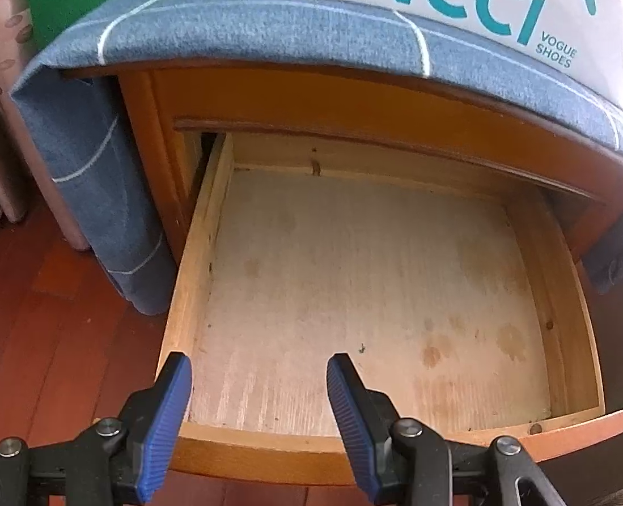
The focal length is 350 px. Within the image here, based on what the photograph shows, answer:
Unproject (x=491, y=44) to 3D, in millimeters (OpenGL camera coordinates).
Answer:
(102, 111, -145)

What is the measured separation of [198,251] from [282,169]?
0.169 metres

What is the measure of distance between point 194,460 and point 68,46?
0.580 ft

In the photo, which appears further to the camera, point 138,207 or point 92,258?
point 92,258

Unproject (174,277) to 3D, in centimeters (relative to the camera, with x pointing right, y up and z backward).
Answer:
(-14.3, -2.6, -34.5)

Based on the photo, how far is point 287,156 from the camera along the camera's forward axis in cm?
35.9

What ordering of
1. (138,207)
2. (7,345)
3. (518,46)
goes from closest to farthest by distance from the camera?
(518,46), (138,207), (7,345)

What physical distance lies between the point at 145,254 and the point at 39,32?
598mm

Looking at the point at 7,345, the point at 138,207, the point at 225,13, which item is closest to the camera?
the point at 225,13

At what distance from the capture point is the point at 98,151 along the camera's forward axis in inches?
7.08

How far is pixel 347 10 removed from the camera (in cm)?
12.1

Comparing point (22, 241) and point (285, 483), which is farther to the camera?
point (22, 241)

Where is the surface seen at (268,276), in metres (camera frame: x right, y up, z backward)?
(-0.037, -0.021, -0.305)

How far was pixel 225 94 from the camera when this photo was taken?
7.30 inches

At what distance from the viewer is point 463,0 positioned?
14.1 cm

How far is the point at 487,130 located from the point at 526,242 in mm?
223

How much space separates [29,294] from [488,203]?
0.778 m

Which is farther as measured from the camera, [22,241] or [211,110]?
[22,241]

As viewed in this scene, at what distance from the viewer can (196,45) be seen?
0.105 m

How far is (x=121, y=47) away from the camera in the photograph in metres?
0.101

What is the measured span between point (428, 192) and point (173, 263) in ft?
0.976

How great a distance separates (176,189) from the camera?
253 millimetres

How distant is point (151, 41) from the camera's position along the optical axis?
0.102 meters
